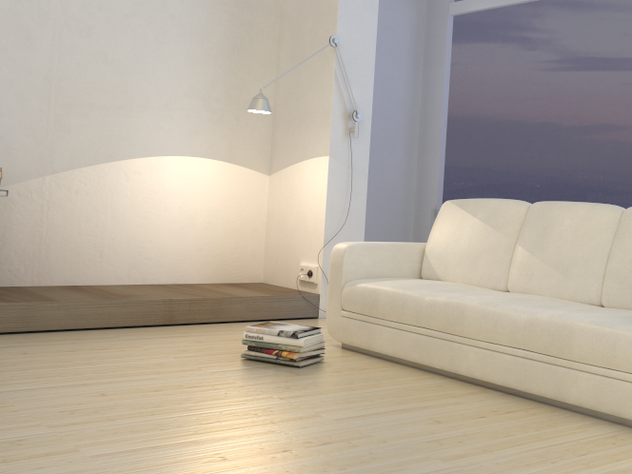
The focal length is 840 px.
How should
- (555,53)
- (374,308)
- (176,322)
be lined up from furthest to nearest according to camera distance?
(555,53) > (176,322) > (374,308)

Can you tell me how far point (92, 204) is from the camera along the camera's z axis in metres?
5.45

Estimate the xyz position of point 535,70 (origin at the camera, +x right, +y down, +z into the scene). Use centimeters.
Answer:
(304, -230, 1142)

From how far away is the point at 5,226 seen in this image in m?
5.15

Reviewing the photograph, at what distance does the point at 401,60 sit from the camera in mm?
8449

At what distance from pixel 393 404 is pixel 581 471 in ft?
3.01

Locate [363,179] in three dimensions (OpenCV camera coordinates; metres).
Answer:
(0.33, -0.40, 5.82)

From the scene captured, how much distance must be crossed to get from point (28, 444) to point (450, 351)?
194 centimetres

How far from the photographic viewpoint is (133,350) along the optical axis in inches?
166

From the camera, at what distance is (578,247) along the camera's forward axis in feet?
13.2

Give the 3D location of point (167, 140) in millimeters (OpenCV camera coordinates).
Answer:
(-987, -649, 5715)

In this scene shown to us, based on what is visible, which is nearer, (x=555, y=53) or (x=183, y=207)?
(x=183, y=207)

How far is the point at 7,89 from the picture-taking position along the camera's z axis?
16.7 ft

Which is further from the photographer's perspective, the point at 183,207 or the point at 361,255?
the point at 183,207

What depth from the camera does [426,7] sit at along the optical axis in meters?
8.60

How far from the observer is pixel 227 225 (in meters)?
6.03

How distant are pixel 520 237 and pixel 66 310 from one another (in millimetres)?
2453

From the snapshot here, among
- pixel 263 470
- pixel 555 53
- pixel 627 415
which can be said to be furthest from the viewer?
pixel 555 53

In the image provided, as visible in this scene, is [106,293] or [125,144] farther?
[125,144]

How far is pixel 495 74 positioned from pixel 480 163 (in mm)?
1257

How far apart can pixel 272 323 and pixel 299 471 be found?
1815mm

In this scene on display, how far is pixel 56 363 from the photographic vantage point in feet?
12.6

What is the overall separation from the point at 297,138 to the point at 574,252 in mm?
2470
